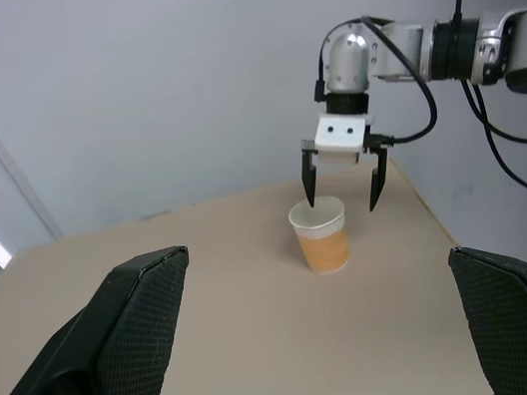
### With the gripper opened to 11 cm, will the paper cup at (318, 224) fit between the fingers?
yes

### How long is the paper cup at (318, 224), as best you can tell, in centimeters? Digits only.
9.1

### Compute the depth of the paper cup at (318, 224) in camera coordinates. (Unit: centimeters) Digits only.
49.6

